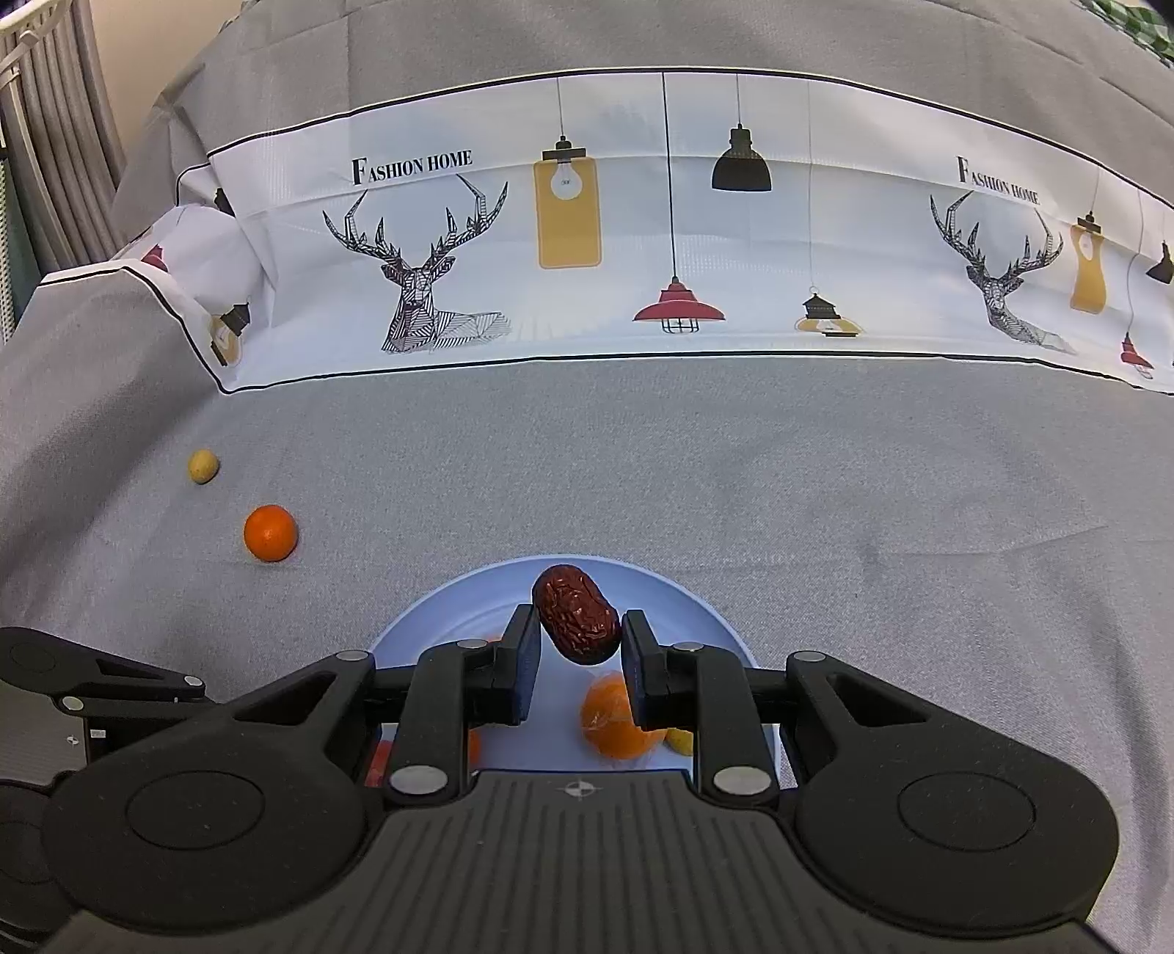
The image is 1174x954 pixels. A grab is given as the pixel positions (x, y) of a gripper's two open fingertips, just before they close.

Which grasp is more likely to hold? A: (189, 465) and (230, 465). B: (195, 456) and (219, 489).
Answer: A

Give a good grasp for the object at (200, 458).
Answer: [[182, 504], [231, 441]]

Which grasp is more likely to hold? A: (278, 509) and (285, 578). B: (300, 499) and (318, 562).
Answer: A

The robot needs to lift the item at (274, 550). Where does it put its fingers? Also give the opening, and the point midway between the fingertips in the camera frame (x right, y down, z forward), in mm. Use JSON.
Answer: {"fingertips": [[246, 569], [309, 515]], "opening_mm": 58, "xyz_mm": [-203, 33, 322]}

